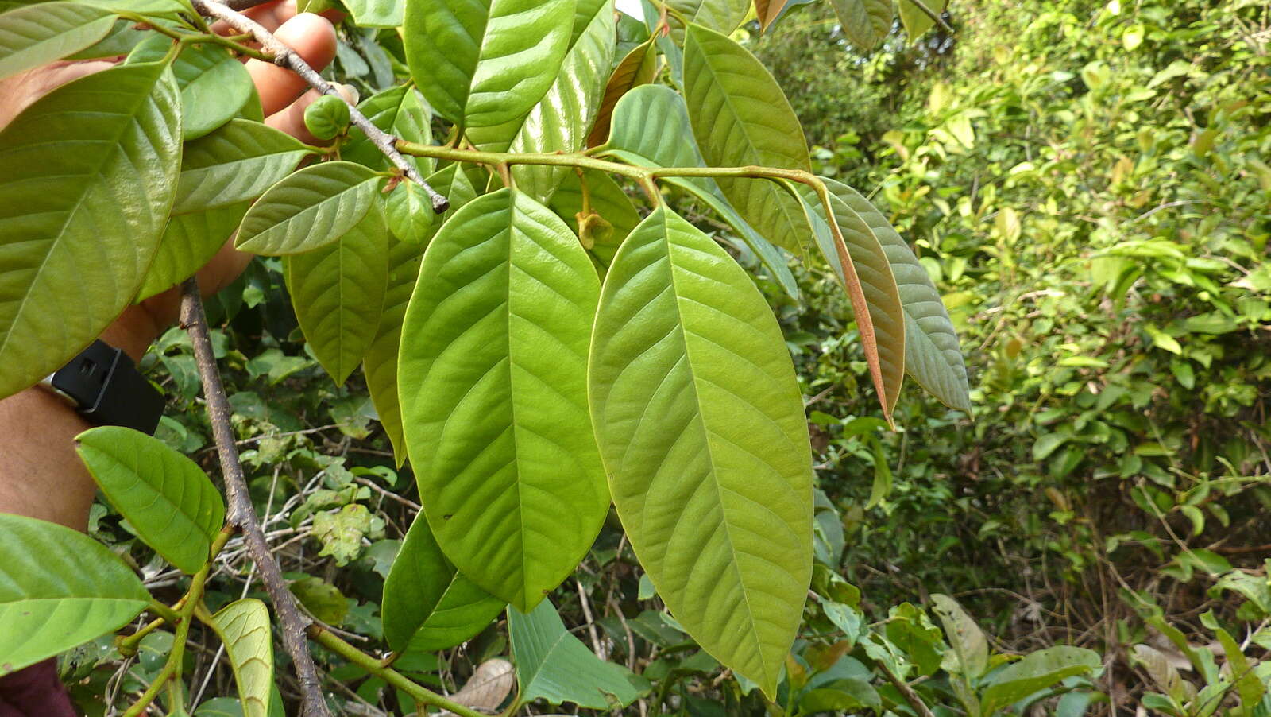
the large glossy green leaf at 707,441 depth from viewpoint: 324 mm
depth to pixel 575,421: 338 mm
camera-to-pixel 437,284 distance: 331 mm
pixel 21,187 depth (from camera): 327 mm
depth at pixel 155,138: 351 mm
